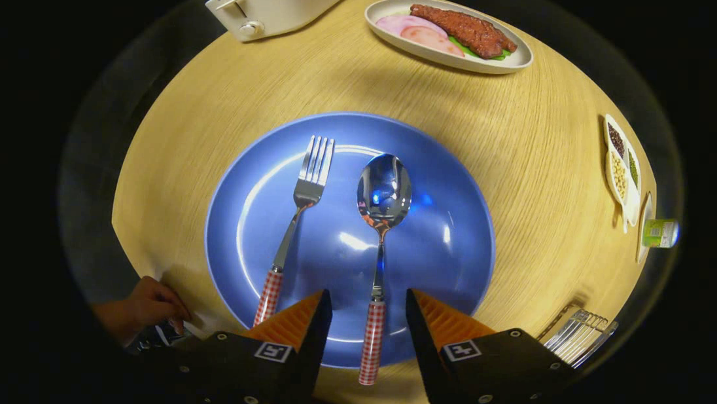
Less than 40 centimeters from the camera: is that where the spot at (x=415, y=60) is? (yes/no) Yes.
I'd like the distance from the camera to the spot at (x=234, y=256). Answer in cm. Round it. 16
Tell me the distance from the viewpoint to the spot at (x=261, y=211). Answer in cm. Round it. 16
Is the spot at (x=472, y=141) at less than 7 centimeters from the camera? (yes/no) No.
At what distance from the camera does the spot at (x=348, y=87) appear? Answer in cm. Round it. 17
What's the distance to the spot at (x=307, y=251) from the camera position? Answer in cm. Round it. 15
